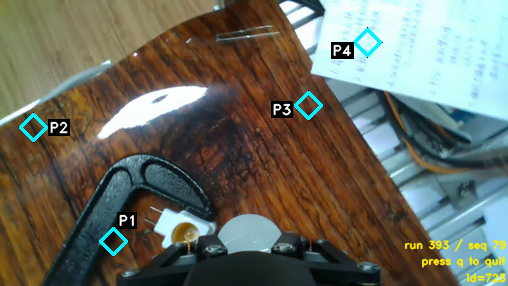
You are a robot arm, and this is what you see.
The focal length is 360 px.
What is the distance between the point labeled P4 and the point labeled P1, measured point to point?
14.1 in.
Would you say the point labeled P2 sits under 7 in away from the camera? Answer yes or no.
No.
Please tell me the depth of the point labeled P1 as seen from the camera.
16.4 in.
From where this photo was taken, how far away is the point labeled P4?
14.8 in.
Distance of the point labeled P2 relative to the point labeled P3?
13.2 in.
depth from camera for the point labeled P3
17.6 in.
